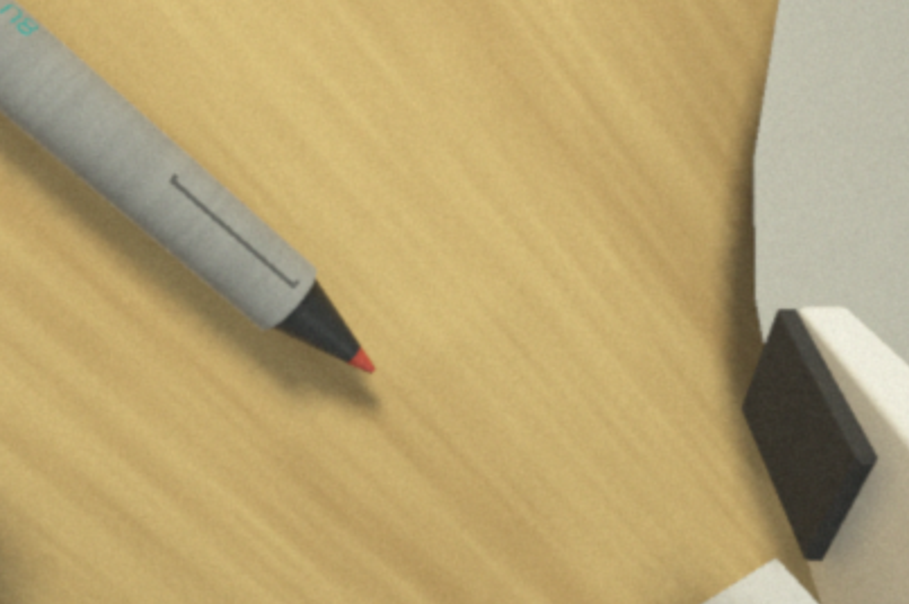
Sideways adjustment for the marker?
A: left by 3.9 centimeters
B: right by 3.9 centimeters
A
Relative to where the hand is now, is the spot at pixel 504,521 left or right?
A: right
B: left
A
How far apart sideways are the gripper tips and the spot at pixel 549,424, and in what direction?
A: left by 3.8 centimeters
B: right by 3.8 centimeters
B
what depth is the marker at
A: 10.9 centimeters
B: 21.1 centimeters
A
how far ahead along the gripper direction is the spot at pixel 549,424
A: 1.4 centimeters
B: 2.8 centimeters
B
